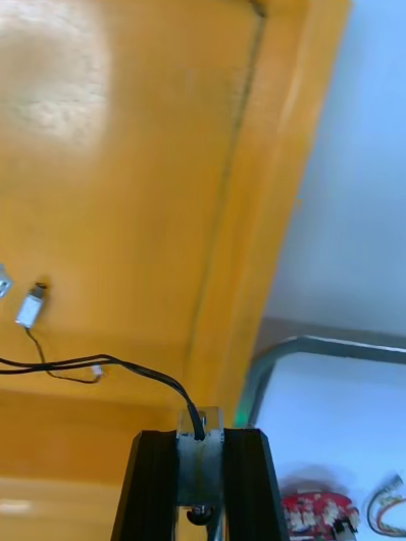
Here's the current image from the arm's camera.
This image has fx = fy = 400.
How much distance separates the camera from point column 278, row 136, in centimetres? Estimated at 17.5 cm.
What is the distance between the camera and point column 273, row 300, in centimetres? I'd say 27.9 cm.
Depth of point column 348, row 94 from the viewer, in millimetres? 238 mm or so.
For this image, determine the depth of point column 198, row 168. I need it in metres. Around 0.239 m.
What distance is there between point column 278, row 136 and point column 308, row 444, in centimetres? Somewhere around 25.3 cm.
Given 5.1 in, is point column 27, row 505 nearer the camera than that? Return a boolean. False
